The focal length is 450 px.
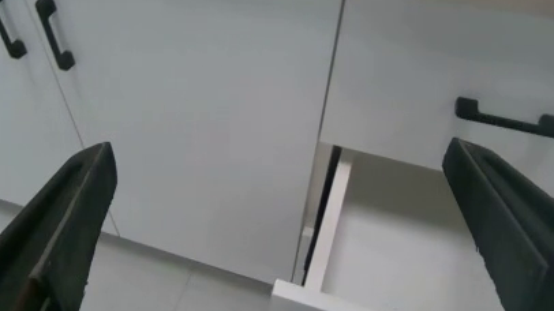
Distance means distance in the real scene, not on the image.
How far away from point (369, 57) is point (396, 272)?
338mm

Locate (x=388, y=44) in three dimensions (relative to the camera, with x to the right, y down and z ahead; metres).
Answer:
(0.104, -0.106, 0.438)

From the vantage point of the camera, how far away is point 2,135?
741mm

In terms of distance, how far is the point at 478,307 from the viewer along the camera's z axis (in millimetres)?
623

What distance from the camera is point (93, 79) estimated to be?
582 mm

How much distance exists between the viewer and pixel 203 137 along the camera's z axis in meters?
0.609

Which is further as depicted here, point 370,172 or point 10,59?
point 370,172

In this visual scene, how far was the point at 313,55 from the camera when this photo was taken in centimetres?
46.8

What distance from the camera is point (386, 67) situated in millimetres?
457

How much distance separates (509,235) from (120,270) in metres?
0.977

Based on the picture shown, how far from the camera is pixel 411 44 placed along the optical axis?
0.431m

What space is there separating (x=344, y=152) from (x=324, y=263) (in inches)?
5.82

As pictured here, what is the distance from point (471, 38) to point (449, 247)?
373 millimetres

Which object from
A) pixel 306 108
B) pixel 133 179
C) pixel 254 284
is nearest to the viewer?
pixel 306 108

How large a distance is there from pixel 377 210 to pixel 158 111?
0.369 metres

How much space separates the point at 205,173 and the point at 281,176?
0.402 feet

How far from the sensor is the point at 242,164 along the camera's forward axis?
0.632 metres

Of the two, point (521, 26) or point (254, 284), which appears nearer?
point (521, 26)

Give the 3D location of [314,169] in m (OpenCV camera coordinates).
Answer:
(0.048, 0.019, 0.605)

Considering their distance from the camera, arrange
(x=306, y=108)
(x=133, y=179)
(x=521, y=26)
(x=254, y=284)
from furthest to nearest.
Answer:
(x=254, y=284), (x=133, y=179), (x=306, y=108), (x=521, y=26)

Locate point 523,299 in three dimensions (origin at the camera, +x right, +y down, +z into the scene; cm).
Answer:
(5.2, 3.1, 9.7)

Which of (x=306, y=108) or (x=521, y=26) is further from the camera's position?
(x=306, y=108)

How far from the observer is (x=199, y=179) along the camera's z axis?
683 millimetres
